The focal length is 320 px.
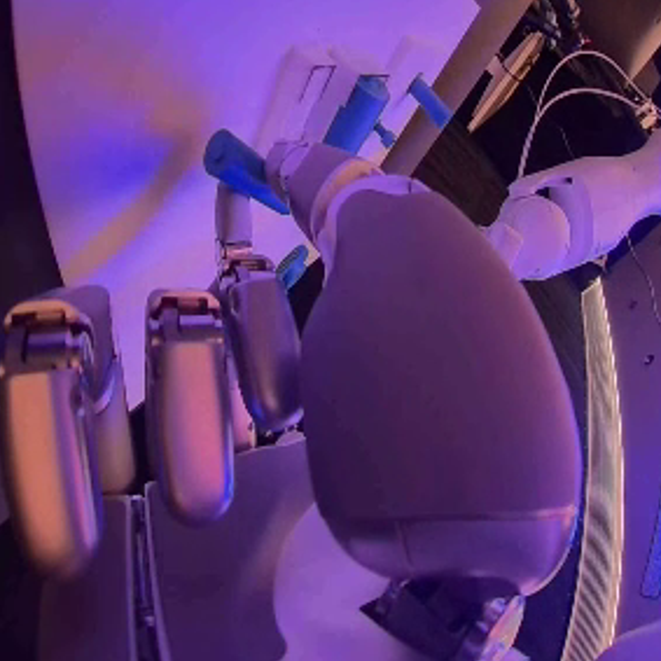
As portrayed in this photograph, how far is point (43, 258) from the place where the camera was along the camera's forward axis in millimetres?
89

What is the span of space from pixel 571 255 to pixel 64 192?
0.48 metres

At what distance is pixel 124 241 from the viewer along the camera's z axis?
12.4cm

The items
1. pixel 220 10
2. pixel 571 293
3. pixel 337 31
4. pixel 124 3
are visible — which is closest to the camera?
pixel 124 3

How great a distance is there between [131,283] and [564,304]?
294.4 cm

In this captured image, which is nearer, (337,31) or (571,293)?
(337,31)

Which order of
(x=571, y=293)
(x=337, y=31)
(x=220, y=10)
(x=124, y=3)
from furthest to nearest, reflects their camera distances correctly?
(x=571, y=293) → (x=337, y=31) → (x=220, y=10) → (x=124, y=3)

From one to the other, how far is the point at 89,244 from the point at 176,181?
0.148 ft

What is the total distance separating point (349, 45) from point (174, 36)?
109mm

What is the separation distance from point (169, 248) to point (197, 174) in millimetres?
45

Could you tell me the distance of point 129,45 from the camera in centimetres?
6.3

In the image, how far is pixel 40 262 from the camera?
8.9cm

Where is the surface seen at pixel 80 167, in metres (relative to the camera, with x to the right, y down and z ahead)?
(-0.084, -0.041, 0.078)

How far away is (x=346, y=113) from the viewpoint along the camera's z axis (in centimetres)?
15.5

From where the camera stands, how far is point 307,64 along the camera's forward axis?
118 millimetres

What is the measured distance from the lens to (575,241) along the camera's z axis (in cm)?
33.1

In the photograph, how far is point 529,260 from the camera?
1.117 feet

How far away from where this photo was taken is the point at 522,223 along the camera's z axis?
33.7cm

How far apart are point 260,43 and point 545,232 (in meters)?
0.37

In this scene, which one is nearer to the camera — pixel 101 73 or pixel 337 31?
pixel 101 73

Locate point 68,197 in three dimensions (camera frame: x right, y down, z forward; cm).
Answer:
(-9.2, -3.3, 8.2)

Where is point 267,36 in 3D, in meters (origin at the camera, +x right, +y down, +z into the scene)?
(-0.025, -0.094, 0.101)

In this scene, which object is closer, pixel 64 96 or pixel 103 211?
pixel 64 96
